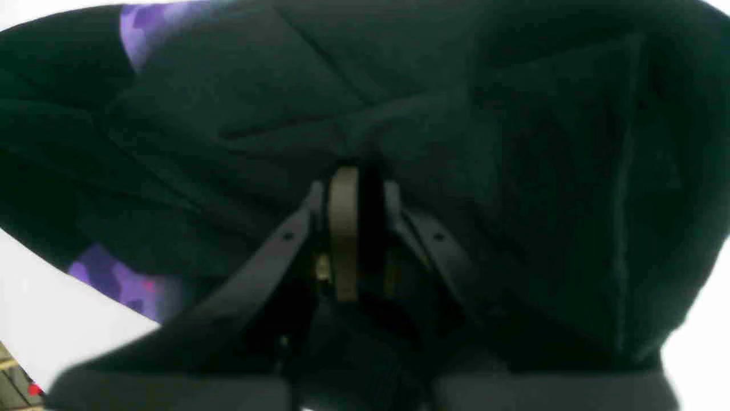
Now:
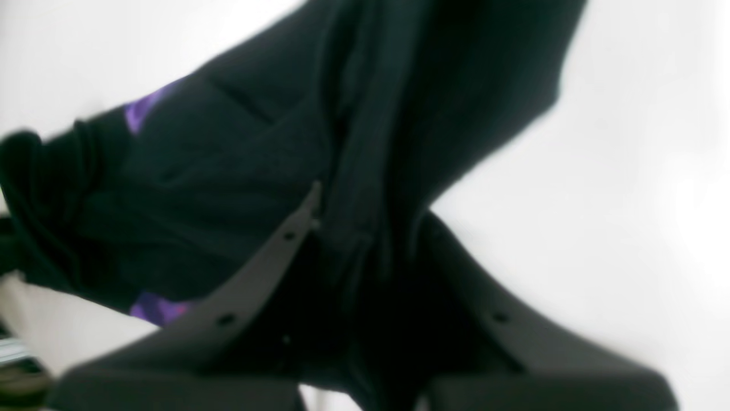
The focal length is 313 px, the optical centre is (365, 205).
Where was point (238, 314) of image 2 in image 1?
on the gripper
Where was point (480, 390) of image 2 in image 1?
on the gripper
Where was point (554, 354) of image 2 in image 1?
on the gripper
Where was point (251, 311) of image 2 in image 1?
on the gripper
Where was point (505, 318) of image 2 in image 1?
on the gripper
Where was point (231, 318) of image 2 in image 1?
on the gripper
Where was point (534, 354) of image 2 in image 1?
on the gripper
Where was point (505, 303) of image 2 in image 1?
on the gripper
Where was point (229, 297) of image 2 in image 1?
on the gripper
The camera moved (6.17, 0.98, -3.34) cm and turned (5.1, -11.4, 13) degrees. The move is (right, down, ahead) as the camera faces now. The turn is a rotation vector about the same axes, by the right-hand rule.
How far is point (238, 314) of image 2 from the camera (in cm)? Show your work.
Match in image 1: it moves with the camera, so can't triangulate
Depth by eye: about 5.7 cm
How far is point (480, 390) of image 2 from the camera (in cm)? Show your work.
Match in image 1: it moves with the camera, so can't triangulate
Depth by eye: about 3.9 cm
